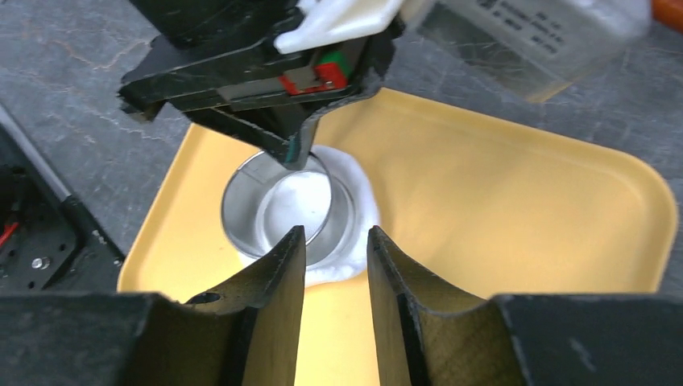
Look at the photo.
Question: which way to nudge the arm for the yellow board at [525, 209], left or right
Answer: right

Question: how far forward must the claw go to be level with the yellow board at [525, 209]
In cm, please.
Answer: 4

